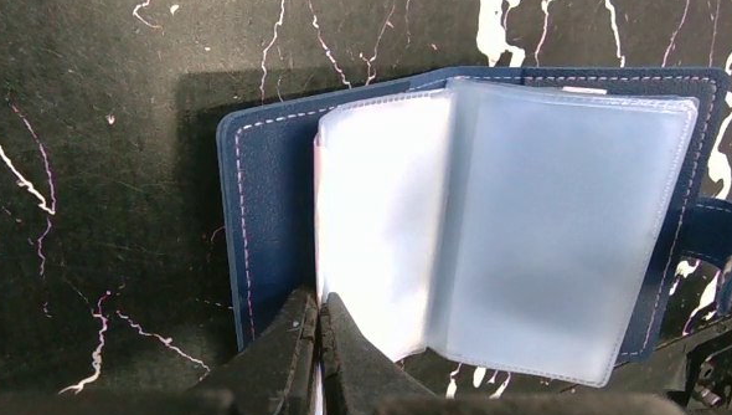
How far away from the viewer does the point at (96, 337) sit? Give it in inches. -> Approx. 5.5 in.
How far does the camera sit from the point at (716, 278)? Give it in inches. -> Approx. 12.2 in.
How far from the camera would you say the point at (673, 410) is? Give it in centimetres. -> Approx. 3.4 cm.
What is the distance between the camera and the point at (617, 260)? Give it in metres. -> Approx. 0.163 m.
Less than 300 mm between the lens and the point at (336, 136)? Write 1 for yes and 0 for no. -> 1
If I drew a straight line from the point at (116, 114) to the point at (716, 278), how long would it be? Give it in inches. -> Approx. 12.6 in.
